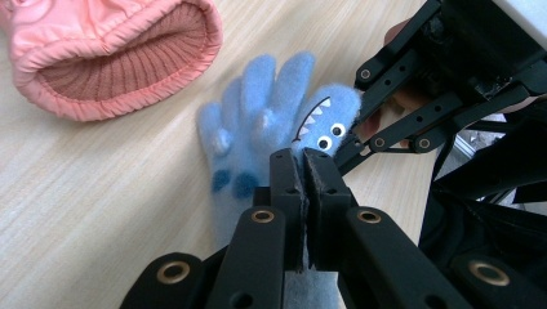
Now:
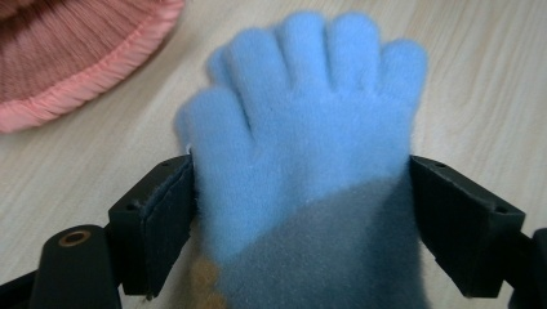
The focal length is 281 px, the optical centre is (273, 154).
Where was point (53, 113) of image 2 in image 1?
[113, 113]
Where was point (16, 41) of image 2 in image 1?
[110, 65]
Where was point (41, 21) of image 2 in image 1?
[128, 56]
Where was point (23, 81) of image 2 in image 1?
[104, 90]
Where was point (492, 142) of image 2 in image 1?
[374, 179]
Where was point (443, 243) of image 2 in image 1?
on the gripper
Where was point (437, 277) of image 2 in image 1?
hidden
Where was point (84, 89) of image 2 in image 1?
[137, 102]
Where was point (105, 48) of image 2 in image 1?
[156, 78]
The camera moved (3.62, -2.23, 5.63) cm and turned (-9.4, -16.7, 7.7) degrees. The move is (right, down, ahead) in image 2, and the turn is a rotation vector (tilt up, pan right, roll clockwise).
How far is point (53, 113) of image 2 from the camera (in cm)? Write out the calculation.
Match in image 1: (113, 113)
Lens distortion: small
Without the rotation = (113, 113) rotated by (9.4, 16.7, -7.7) degrees = (199, 87)
Parallax in x = 199 - 53 = 146 px
Pixels from centre = 199 - 273 = -74 px
Depth = (focal length * move right - pixels from centre * move ahead) / parallax = (281 * 3.62 - (-74) * 5.63) / 146 = (1017.22 - (-416.62)) / 146 = 1433.84 / 146 = 9.8 cm
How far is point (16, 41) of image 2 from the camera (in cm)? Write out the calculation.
Match in image 1: (110, 65)
Lens distortion: small
Without the rotation = (110, 65) rotated by (9.4, 16.7, -7.7) degrees = (188, 42)
Parallax in x = 188 - 16 = 172 px
Pixels from centre = 188 - 273 = -85 px
Depth = (focal length * move right - pixels from centre * move ahead) / parallax = (281 * 3.62 - (-85) * 5.63) / 172 = (1017.22 - (-478.55)) / 172 = 1495.77 / 172 = 8.7 cm
